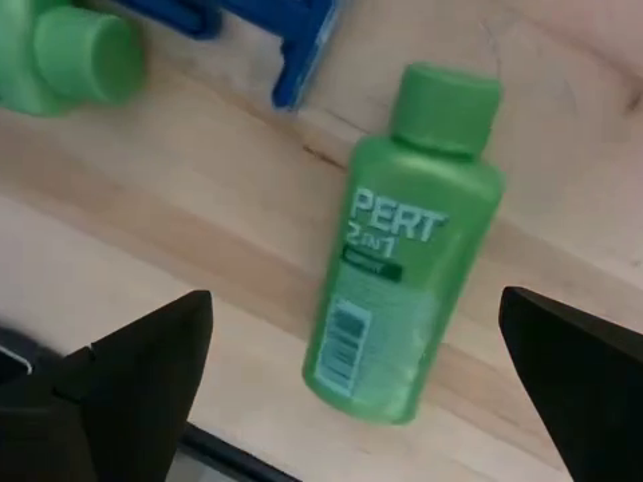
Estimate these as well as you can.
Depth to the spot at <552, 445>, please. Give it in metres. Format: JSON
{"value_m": 0.148}

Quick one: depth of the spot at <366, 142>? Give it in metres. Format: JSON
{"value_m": 0.108}

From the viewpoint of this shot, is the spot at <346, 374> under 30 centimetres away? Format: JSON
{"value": true}

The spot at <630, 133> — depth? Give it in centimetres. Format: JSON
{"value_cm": 10.3}

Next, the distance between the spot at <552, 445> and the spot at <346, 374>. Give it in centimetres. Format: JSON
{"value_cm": 8.3}

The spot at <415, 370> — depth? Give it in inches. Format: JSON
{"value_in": 4.7}

